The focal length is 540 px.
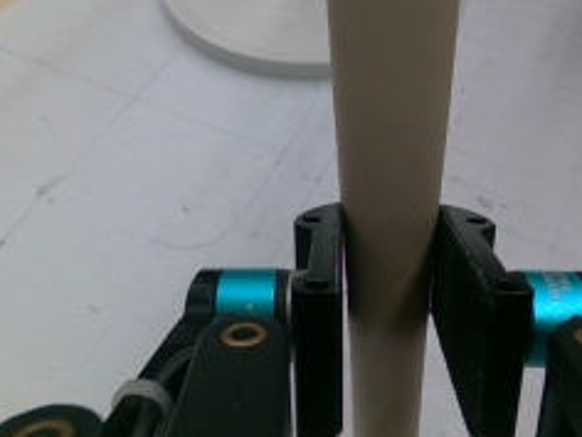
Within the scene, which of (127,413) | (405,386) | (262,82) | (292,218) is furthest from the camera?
(262,82)

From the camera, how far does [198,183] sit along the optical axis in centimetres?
29.3

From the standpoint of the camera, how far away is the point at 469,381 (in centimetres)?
8.2

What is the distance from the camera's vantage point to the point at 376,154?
0.084 metres

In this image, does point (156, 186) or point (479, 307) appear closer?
point (479, 307)

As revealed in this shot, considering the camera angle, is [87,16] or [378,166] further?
[87,16]

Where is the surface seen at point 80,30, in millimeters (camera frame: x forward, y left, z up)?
(365, 138, 123)

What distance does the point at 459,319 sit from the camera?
0.086m

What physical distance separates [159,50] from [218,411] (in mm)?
330

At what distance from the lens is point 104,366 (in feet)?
0.794

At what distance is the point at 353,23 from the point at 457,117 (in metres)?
0.252

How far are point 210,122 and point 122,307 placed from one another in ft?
0.389

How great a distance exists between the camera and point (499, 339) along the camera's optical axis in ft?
0.246

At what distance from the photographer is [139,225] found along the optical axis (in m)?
0.281

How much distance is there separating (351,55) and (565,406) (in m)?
0.056

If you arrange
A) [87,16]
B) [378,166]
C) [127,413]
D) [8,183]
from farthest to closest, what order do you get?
[87,16] > [8,183] > [378,166] > [127,413]

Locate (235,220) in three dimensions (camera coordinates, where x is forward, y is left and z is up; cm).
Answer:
(27.9, 2.8, -0.1)

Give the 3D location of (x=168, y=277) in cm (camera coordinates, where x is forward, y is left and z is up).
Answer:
(26.3, 5.8, -2.9)

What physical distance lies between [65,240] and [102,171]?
0.044 metres

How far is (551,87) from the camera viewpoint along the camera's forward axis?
12.57 inches

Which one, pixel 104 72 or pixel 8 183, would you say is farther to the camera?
pixel 104 72

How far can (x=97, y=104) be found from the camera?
12.93 inches

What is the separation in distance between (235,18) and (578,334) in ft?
1.062
